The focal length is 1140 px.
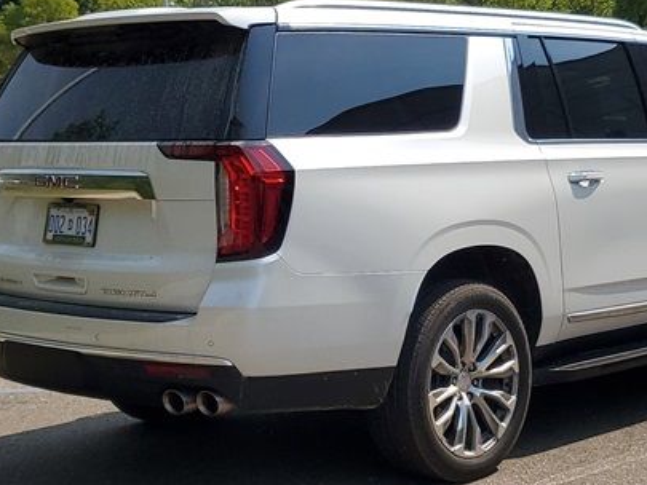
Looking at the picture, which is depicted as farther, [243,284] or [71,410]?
[71,410]

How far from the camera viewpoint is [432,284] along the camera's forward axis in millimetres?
4749

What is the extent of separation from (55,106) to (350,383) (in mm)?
1710

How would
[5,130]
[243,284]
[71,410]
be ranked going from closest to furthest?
[243,284], [5,130], [71,410]

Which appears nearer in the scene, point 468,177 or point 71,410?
point 468,177

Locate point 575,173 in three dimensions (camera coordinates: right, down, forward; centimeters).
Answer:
(117, -32, 524)

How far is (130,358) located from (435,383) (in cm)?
127

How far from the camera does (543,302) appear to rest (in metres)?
5.13

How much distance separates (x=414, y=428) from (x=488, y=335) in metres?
0.57

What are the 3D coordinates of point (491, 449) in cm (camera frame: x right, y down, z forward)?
(73, 90, 490)

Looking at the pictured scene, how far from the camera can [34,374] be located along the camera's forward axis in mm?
4632

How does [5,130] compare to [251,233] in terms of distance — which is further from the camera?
[5,130]

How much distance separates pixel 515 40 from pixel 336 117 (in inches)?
48.6

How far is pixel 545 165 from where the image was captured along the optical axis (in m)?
5.11

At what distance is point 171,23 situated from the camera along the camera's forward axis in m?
4.48

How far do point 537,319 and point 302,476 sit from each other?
4.17 ft

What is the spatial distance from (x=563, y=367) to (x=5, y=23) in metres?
65.7

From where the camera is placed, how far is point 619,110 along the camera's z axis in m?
5.69

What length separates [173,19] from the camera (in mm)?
4448

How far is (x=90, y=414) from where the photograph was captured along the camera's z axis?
20.6 feet

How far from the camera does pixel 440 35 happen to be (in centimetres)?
497

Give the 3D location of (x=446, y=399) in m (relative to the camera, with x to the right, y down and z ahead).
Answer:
(0.51, 0.66, 4.75)

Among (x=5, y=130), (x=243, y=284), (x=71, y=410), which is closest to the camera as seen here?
(x=243, y=284)
